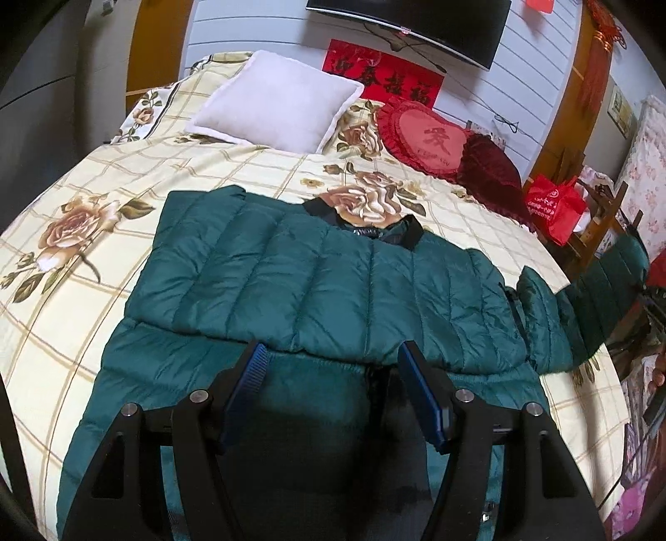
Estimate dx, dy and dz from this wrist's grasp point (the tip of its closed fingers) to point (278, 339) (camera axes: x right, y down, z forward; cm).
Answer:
(-3.8, 0.7, 4.1)

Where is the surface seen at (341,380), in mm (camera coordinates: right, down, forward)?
(6, 74, 177)

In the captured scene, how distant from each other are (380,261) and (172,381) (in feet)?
0.69

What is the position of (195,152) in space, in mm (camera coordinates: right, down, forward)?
(-322, -296, 482)

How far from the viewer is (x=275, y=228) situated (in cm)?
25.2

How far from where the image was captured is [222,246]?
21.5cm

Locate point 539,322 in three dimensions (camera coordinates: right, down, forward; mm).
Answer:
(266, 56, 248)

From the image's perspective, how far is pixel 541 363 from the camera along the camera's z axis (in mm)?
229

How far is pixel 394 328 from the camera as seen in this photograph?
0.625 ft

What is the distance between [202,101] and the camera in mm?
588

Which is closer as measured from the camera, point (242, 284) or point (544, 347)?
point (242, 284)

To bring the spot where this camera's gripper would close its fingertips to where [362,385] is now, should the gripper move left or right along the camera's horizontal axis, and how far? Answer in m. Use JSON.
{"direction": "right", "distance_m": 0.022}

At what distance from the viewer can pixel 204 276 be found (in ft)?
0.63

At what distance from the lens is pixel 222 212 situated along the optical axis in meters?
0.24

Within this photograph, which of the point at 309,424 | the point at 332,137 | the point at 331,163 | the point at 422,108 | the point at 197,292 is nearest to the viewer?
the point at 309,424

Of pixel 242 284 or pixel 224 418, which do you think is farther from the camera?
pixel 242 284

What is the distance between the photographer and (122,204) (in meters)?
0.30

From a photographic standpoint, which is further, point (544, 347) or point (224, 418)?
point (544, 347)

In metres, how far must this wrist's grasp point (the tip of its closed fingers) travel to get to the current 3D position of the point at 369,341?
0.06

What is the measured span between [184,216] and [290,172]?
0.31 metres

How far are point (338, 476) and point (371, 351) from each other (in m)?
0.09

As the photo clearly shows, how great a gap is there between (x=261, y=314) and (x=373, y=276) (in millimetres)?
108

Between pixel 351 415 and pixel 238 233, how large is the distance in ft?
0.61

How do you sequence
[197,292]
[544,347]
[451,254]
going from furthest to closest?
[451,254], [544,347], [197,292]

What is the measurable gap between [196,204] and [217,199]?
27 mm

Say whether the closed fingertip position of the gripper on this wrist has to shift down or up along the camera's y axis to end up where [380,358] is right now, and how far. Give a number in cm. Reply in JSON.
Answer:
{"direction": "down", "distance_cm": 2.4}

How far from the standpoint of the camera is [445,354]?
0.19 m
